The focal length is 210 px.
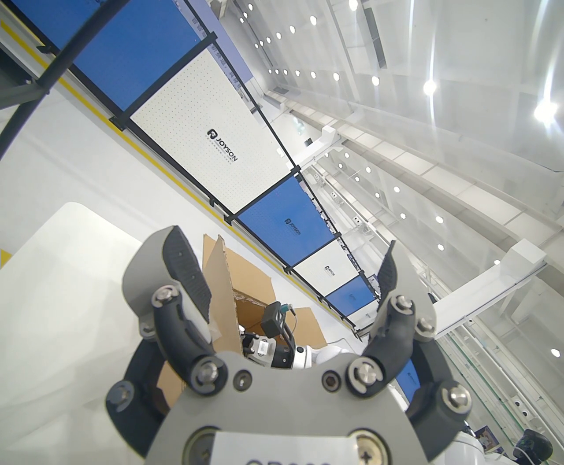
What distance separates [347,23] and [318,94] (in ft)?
10.87

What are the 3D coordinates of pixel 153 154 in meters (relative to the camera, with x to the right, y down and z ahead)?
(-1.388, -0.811, 2.123)

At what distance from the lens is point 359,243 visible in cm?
838.2

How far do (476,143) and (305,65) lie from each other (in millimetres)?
7643

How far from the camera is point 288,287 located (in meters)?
3.44

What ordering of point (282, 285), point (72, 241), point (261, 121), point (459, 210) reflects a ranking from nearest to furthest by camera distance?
point (72, 241)
point (261, 121)
point (282, 285)
point (459, 210)

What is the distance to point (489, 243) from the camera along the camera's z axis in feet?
21.82

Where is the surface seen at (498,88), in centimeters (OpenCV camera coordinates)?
(542.2, -373.2, 481.7)

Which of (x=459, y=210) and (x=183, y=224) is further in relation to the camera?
(x=459, y=210)

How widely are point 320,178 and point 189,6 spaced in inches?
320.02

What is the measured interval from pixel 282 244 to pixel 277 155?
55.85 inches

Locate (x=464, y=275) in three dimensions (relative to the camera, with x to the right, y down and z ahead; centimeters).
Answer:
(663.0, 161.0, 764.0)

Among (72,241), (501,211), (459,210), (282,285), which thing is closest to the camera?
(72,241)

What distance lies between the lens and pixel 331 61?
805.6 cm

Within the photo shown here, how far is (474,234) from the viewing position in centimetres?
701.9

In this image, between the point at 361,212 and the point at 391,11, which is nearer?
the point at 391,11

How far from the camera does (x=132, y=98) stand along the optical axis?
71.16 inches

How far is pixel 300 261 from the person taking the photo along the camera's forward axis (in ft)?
12.28

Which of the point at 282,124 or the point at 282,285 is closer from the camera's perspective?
the point at 282,285

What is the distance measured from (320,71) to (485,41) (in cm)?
607.4

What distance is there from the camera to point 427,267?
819.3 cm

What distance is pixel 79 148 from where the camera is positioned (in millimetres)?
1323

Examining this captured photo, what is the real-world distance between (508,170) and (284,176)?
761.9 centimetres
